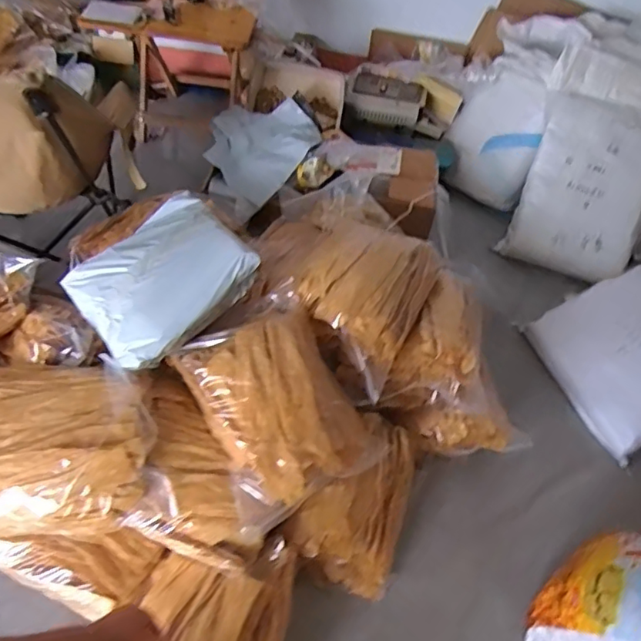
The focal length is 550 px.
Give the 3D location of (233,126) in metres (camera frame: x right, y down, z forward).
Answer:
(-0.290, -0.649, 1.826)

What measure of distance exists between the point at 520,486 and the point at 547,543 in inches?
6.01

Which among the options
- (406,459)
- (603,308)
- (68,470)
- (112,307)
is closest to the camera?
(68,470)

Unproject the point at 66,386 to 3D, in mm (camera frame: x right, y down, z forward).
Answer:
(-535, 139, 1148)

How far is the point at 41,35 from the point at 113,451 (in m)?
1.752

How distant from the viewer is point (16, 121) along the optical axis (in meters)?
0.991

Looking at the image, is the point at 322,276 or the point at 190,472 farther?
the point at 322,276

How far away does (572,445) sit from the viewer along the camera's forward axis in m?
1.523

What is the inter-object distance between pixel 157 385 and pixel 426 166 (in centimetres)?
116.5

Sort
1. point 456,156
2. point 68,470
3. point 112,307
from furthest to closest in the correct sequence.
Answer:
point 456,156, point 112,307, point 68,470

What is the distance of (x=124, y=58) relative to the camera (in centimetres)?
218.5

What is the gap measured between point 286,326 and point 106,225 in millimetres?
598

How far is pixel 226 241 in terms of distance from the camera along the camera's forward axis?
122.8 cm

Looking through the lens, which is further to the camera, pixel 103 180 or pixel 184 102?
pixel 184 102

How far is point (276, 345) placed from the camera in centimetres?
118.3

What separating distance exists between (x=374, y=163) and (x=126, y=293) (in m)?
1.041

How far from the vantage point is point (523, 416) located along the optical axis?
5.166 feet

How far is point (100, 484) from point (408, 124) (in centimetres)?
162.8

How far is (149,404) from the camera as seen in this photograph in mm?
1181

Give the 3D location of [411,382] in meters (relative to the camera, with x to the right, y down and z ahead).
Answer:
(0.222, 0.152, 1.335)

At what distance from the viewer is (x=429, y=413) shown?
136.1 centimetres

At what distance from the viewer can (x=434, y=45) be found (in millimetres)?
2120

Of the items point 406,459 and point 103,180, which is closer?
point 406,459
